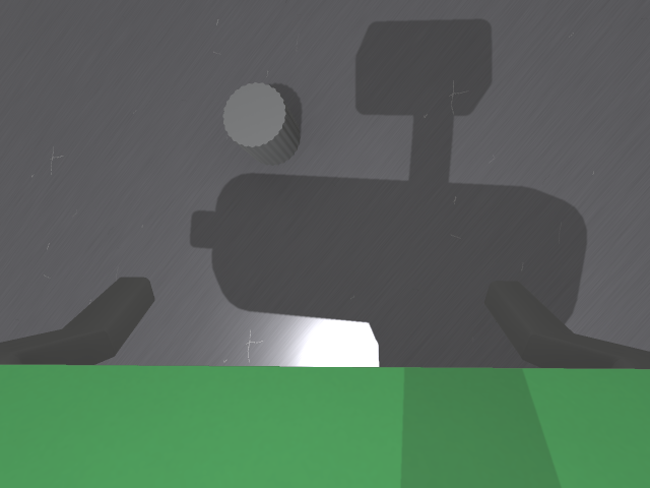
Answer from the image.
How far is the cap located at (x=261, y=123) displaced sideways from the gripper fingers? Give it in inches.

Left: 1.1 inches

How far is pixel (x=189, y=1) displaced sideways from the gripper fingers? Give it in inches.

Left: 3.1 inches

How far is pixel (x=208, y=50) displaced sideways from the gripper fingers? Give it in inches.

Left: 2.6 inches

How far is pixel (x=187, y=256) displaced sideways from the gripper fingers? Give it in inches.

Left: 3.0 inches

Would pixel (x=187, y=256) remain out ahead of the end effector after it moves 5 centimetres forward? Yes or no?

Yes

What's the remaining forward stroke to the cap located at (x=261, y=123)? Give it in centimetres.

7.4 centimetres

